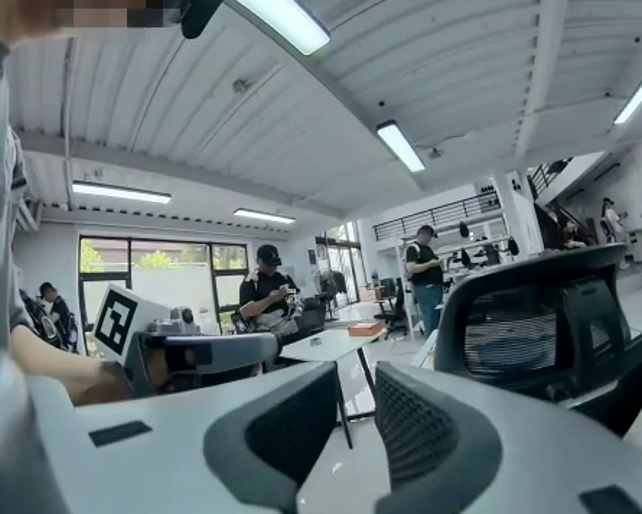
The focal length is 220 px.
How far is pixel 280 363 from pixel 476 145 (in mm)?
3969

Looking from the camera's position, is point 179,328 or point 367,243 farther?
point 367,243

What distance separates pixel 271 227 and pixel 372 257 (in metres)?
2.61

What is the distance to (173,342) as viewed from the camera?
16.4 centimetres

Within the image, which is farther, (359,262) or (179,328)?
(359,262)

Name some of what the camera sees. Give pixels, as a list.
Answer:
- mesh backrest (541, 319)

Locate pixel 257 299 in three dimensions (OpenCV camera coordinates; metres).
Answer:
(-0.550, 0.362, 1.858)

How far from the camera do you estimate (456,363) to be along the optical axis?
250 millimetres

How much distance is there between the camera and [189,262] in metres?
4.54

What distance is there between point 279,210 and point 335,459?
13.556 feet

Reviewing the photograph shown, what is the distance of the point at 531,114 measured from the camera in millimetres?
1587

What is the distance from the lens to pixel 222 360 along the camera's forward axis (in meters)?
0.17

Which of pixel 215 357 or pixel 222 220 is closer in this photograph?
pixel 215 357

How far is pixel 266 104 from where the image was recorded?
6.036 ft

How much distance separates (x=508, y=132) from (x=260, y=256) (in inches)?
148.84

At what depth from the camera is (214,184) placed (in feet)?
9.42

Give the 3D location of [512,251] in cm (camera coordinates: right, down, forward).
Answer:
(281.0, -8.2, 245.4)

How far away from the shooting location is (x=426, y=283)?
245.7 cm
